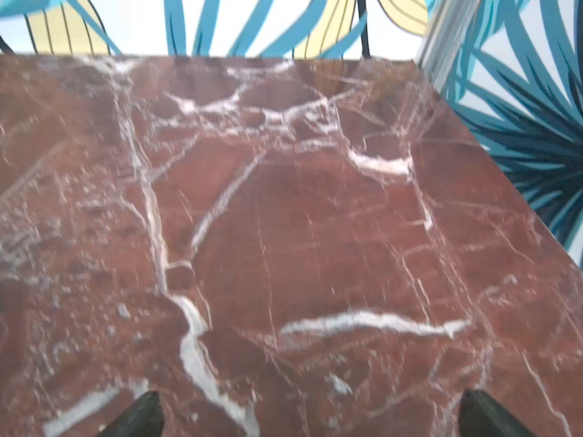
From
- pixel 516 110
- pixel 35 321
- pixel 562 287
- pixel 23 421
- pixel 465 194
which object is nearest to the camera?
pixel 23 421

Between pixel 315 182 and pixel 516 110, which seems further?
pixel 516 110

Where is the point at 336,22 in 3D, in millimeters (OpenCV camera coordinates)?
(62, -241, 412)

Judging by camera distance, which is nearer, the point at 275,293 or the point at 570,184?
the point at 275,293

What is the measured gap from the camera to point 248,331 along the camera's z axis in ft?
0.620

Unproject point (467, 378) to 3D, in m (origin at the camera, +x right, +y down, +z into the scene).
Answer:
(0.110, 0.093, 0.180)

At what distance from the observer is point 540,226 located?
26.2 cm

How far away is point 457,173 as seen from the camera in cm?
29.6

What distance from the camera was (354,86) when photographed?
37.6cm

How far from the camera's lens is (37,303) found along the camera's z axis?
191 millimetres

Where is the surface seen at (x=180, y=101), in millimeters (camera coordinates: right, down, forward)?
(-110, -110, 324)

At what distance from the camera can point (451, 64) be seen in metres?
0.441

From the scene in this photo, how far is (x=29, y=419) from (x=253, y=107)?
0.917 ft

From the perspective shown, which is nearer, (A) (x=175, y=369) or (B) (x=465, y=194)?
(A) (x=175, y=369)

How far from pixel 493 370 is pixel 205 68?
0.384m

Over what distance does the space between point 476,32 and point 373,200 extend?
11.89 inches

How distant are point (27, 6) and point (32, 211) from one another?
0.254 m

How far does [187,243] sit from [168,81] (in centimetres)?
20.1

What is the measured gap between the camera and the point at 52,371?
169mm

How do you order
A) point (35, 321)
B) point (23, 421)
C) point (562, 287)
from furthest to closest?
point (562, 287) > point (35, 321) > point (23, 421)

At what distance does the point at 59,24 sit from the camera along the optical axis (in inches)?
14.41

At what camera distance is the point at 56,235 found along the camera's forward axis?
0.720ft

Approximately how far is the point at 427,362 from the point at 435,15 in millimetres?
431
